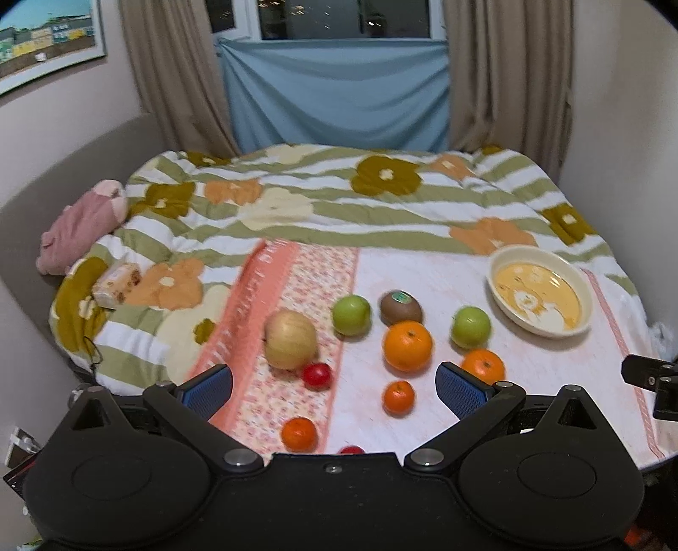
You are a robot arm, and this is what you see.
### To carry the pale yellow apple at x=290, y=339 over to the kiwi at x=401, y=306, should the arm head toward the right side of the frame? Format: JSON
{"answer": "yes"}

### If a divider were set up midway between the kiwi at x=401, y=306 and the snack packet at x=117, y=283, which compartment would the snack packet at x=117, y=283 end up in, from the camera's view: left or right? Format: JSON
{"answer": "left"}

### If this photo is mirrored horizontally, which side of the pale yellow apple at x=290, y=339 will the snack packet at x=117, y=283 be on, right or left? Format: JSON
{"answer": "right"}

